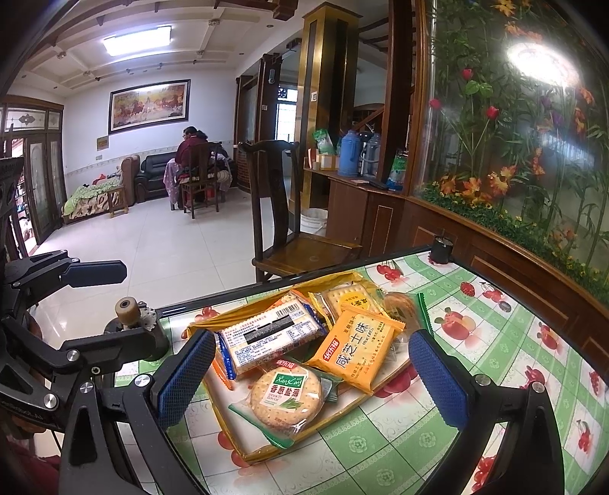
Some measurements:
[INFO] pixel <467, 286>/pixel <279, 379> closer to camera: pixel <279, 379>
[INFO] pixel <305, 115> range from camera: 192.3 centimetres
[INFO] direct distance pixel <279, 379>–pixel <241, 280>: 156.4 centimetres
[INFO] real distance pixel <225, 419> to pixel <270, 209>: 311.8 centimetres
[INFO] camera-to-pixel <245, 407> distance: 19.2 centimetres
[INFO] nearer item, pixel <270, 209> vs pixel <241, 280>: pixel <241, 280>
